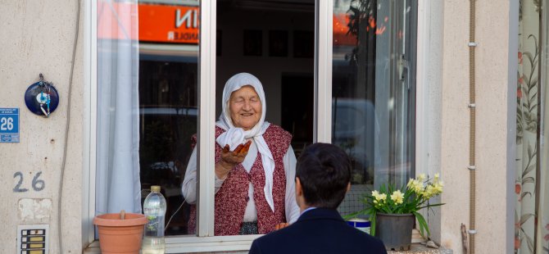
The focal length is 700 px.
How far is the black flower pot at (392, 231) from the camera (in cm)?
339.6
